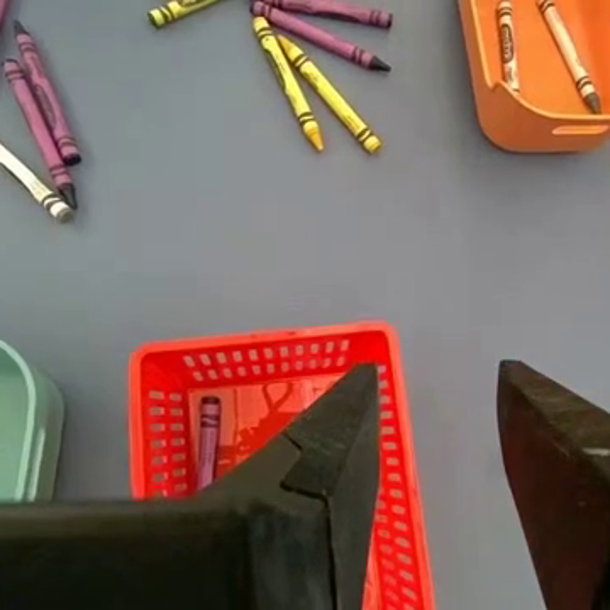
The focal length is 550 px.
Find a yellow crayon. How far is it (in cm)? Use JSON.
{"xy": [358, 127], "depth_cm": 32.1}
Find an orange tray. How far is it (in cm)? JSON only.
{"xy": [539, 119], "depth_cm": 29.1}
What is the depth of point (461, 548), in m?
0.28
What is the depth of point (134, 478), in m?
0.21
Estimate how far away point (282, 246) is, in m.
0.30
